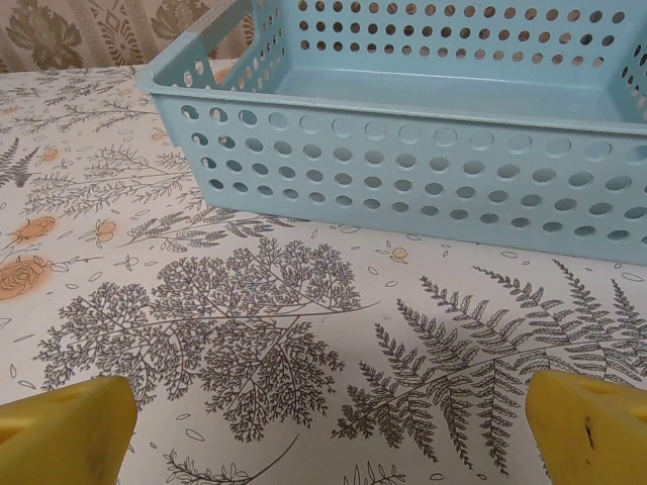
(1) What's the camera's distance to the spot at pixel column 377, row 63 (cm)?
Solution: 34.0 cm
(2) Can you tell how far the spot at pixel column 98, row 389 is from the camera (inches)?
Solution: 3.2 in
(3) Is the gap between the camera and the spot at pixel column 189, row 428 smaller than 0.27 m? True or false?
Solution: true
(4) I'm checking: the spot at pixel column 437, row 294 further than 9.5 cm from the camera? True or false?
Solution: true
